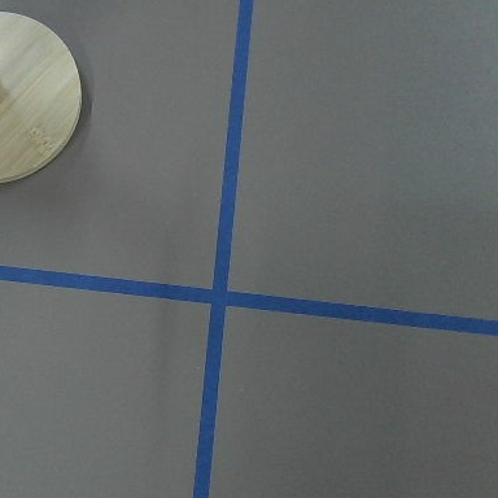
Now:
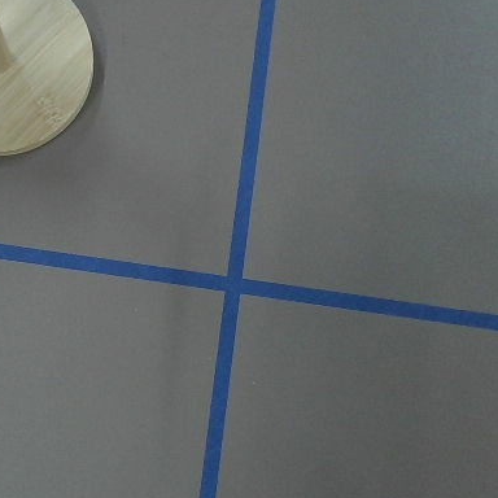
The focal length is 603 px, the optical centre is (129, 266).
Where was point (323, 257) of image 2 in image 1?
[304, 268]
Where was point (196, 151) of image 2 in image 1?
[180, 172]
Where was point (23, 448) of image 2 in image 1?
[24, 458]
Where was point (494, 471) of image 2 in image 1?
[478, 469]
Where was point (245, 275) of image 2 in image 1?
[230, 288]
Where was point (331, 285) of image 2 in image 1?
[312, 295]
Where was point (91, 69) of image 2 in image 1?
[79, 100]
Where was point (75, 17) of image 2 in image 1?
[63, 53]
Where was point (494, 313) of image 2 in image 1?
[471, 316]
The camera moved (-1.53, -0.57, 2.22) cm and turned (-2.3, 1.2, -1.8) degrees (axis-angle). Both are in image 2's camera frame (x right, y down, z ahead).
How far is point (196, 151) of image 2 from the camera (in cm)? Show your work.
Match in image 1: (180, 172)
Lens distortion: small
Corrected for the turn = (180, 172) rotated by (2.3, -1.2, 1.8) degrees = (171, 149)
Disparity in x = 171 − 196 = -25 px
Pixels from centre = 171 − 129 = 42 px
Depth = (focal length × move right − pixels from centre × move ahead) ÷ disparity = (603 × (-1.53) − 42 × 2.22) ÷ (-25) = (-922.59 − 93.24) ÷ (-25) = -1015.83 ÷ (-25) = 40.6 cm
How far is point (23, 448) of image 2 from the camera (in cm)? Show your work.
Match in image 1: (24, 458)
Lens distortion: small
Corrected for the turn = (24, 458) rotated by (2.3, -1.2, 1.8) degrees = (7, 429)
Disparity in y = 429 − 448 = -19 px
Pixels from centre = 429 − 266 = 163 px
Depth = (focal length × move down − pixels from centre × move ahead) ÷ disparity = (603 × (-0.57) − 163 × 2.22) ÷ (-19) = (-343.71 − 361.86) ÷ (-19) = -705.57 ÷ (-19) = 37.1 cm
